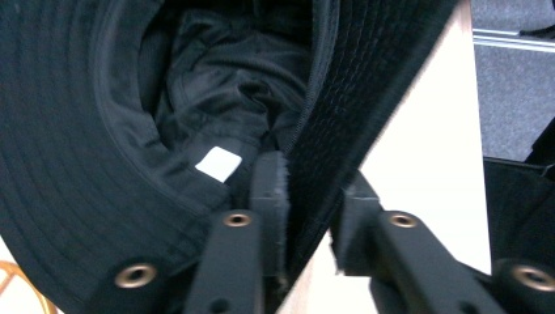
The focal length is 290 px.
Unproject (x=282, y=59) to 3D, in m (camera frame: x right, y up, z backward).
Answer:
(0.004, 0.086, -0.251)

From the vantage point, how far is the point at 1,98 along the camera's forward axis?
0.561ft

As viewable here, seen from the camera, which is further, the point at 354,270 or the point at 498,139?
the point at 498,139

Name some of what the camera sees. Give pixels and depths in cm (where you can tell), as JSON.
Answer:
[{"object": "brim", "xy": [340, 97]}, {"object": "small white label", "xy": [217, 164], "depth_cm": 21.4}]

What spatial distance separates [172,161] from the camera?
212mm

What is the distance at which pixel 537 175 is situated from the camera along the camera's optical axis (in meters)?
0.278

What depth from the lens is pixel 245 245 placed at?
6.3 centimetres

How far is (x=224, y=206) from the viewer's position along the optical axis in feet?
0.641

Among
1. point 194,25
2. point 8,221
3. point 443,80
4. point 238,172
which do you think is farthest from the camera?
point 194,25

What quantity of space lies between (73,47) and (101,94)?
0.036 meters

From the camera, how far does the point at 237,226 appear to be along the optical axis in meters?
0.070

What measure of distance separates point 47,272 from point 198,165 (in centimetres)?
10.5

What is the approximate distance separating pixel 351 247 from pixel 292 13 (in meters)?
0.239

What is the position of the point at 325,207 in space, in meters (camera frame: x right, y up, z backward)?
(0.014, -0.014, -0.082)

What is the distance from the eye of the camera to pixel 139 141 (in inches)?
8.10

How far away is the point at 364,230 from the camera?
7.7 centimetres

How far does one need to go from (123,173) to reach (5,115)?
7.4 cm

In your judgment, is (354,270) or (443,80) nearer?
(354,270)
